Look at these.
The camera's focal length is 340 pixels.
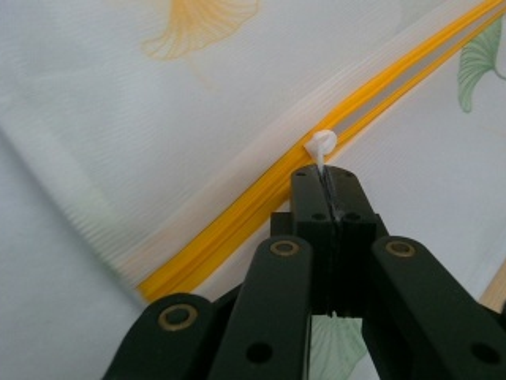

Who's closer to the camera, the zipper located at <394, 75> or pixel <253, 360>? Should be pixel <253, 360>.
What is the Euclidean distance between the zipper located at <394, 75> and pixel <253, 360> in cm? That's roughly 15.5 centimetres.
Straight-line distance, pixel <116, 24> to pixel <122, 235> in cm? Just about 7.6 centimetres.
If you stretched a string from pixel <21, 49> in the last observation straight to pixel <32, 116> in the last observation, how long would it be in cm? Approximately 2.1 centimetres.
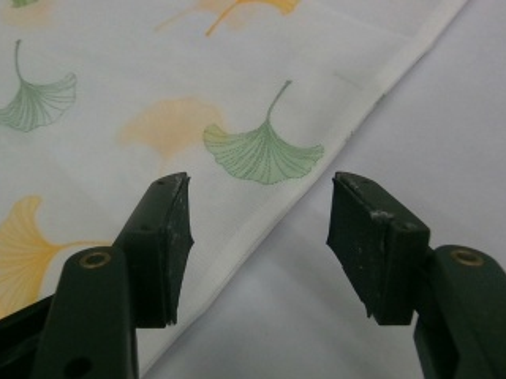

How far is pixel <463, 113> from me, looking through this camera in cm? Maybe 16.2 centimetres.
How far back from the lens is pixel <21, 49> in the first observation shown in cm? It's about 11.6 centimetres away.
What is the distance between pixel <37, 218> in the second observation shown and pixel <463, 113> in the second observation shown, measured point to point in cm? Close to 20.4 centimetres.
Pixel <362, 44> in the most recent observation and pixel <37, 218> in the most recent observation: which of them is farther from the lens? Pixel <362, 44> in the most recent observation, I'd say.
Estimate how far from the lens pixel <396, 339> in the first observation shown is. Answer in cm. I'd say 6.3 centimetres.
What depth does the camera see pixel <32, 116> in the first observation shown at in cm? Around 11.6 centimetres.
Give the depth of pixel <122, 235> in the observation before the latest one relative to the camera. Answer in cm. Pixel <122, 235> in the observation before the latest one sits about 10.2 centimetres away.
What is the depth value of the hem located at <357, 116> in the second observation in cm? It's about 16.5 centimetres away.
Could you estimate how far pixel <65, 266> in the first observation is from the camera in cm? Maybe 11.5 centimetres.
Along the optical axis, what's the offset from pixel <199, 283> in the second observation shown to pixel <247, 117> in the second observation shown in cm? It's 3.3 centimetres farther away.
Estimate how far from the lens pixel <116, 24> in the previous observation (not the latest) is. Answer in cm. About 12.6 centimetres from the camera.
